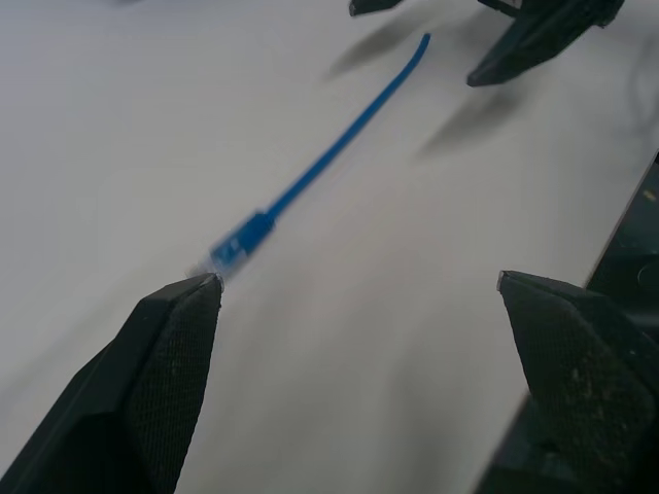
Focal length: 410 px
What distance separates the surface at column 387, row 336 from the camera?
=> 5.8 inches.
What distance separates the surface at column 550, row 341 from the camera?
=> 3.1 inches.
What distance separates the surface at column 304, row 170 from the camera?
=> 7.5 inches.
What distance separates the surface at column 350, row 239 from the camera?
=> 6.8 inches.
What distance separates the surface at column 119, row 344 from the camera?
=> 2.6 inches.
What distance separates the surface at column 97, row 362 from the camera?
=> 2.5 inches.
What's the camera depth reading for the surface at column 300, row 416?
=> Depth: 4.8 inches.
